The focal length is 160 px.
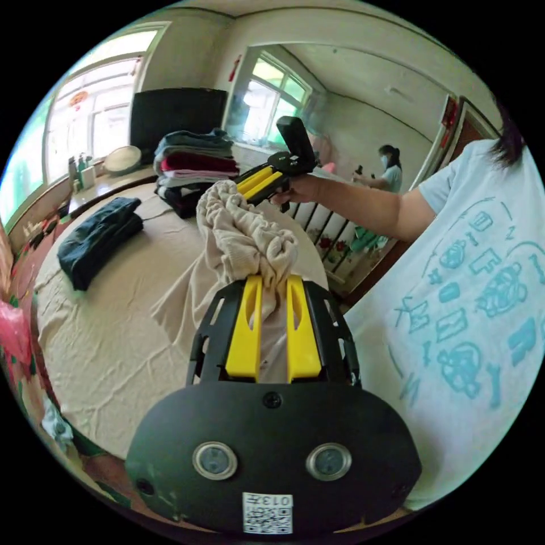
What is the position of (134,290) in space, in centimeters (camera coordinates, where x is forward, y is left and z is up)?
(32.6, 37.2, -3.4)

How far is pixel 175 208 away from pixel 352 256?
44.16 inches

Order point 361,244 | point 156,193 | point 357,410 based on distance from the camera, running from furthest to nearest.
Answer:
point 361,244
point 156,193
point 357,410

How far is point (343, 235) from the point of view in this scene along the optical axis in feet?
3.368

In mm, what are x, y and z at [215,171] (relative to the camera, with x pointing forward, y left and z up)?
(543, 242, 430)

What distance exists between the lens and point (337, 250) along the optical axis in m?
1.127

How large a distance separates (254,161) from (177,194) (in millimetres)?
905

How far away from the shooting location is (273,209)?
0.786 metres

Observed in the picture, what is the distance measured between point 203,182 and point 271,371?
0.680 metres

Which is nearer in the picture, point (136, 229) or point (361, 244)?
point (136, 229)

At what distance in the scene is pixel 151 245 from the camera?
0.434 meters

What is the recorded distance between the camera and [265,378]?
11.51 inches

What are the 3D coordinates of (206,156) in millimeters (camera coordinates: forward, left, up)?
(494, 270, 481)

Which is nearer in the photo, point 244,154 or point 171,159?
point 171,159

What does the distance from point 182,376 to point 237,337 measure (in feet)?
0.950

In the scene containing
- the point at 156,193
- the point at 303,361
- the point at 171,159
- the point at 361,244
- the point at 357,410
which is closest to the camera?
the point at 357,410

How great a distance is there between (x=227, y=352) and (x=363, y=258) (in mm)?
1224

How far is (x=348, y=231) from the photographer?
3.253ft

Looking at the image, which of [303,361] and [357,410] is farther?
[303,361]

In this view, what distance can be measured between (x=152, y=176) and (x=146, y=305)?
938mm

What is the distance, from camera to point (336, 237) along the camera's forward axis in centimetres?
107.0

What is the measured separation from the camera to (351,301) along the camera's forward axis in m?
1.436

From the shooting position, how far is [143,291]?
1.096 ft
